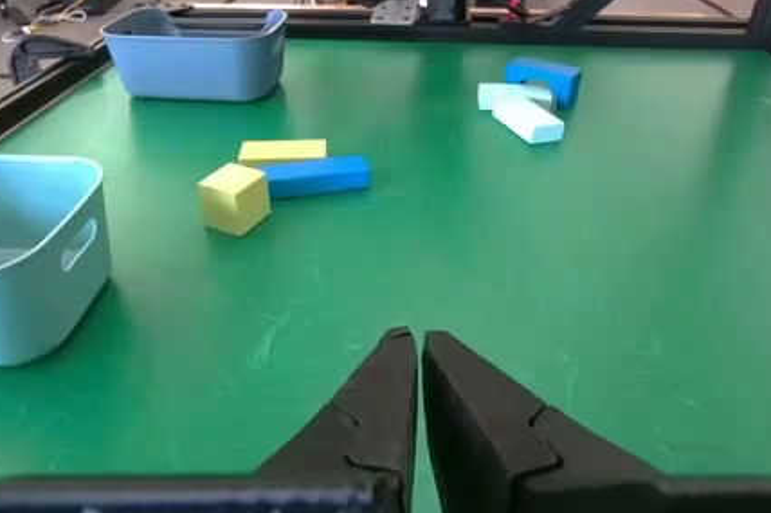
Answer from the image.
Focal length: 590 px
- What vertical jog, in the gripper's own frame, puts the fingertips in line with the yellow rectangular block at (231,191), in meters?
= down 0.042
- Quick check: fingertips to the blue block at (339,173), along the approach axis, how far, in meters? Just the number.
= 0.352
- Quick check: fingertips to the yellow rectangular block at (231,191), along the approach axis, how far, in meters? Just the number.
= 0.293
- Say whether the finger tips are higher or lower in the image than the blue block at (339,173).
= lower
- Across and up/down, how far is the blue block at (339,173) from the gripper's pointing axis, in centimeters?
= left 3.3, then down 4.3
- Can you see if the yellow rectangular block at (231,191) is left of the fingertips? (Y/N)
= Y
